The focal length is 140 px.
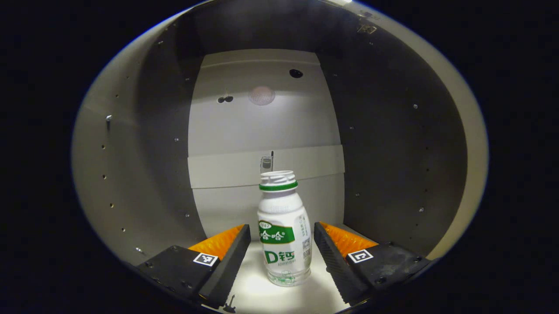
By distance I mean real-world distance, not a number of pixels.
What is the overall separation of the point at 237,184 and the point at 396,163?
0.980 ft

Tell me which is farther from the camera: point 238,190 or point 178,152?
point 238,190

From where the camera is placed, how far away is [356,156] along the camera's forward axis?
0.885 ft

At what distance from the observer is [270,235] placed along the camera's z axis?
12.1 centimetres

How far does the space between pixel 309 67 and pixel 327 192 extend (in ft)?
1.28

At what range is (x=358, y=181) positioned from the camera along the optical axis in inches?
10.46

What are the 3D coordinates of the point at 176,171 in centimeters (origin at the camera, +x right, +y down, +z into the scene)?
(-19.2, 2.8, 21.3)

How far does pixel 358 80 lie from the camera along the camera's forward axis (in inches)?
8.19

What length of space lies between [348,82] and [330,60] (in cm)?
11.6

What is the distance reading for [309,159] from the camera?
0.982 feet

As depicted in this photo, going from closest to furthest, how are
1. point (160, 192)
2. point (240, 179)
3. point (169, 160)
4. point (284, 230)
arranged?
point (284, 230) < point (160, 192) < point (169, 160) < point (240, 179)

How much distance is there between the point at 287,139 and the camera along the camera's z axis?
1.003 ft

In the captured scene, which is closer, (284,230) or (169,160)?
(284,230)

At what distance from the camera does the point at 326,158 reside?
0.31 metres

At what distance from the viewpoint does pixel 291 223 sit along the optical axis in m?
0.12

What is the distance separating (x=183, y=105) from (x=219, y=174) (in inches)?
7.60

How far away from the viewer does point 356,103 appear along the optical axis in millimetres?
239

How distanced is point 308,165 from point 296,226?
19.2 cm

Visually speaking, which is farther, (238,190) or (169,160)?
(238,190)

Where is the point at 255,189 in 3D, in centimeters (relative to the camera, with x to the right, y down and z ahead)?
(-4.7, 7.3, 28.3)

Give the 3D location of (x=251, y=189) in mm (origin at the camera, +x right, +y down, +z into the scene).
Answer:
(-56, 73, 282)

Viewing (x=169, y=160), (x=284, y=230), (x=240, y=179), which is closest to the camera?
(x=284, y=230)

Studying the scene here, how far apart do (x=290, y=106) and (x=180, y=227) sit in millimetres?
373
